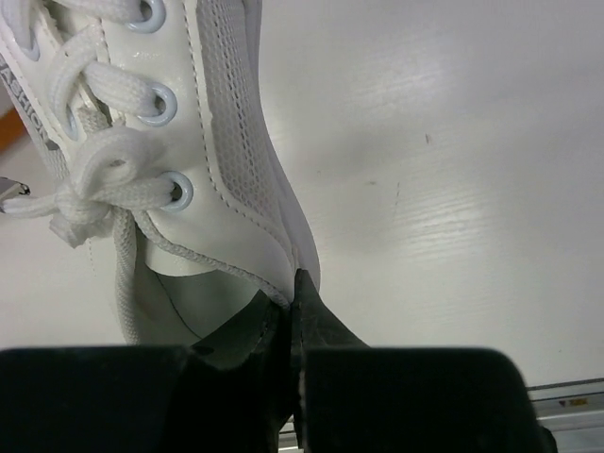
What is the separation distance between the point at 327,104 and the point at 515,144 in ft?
0.489

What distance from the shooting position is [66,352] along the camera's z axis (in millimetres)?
34

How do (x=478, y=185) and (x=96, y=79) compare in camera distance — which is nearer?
(x=96, y=79)

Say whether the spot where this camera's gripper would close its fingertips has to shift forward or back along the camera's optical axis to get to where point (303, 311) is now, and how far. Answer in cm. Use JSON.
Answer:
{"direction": "back", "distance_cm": 5.3}

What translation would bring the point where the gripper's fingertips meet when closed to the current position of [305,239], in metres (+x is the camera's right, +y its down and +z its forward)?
(0.006, -0.015, 0.004)

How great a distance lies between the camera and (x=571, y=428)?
346 millimetres

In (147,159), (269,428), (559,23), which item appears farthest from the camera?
(559,23)

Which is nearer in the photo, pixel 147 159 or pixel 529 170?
pixel 147 159

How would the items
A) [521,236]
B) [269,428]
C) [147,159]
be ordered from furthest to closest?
[521,236] → [147,159] → [269,428]

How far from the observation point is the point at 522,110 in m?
0.277

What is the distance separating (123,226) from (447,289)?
289 mm

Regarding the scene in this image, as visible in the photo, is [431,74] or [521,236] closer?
[431,74]

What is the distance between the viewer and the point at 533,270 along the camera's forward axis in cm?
31.0

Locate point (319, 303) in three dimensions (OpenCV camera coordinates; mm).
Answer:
(4, 21, 104)

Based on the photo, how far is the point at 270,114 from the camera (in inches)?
11.90

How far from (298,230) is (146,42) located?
0.267 ft

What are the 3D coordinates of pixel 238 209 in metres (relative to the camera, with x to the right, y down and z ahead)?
(-0.018, -0.005, 0.103)

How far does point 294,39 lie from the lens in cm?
28.4

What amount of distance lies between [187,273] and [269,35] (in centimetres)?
23.9

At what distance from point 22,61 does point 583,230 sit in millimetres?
361

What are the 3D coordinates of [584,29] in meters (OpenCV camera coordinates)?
(0.195, -0.139, 0.257)

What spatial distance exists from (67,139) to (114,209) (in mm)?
21

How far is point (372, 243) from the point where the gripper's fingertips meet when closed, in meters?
0.185

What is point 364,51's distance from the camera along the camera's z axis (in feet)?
0.917

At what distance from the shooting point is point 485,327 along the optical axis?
33.0 centimetres

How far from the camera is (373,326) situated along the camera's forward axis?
13.56 inches

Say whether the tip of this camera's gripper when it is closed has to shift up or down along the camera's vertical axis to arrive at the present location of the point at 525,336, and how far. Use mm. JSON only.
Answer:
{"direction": "down", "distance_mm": 76}
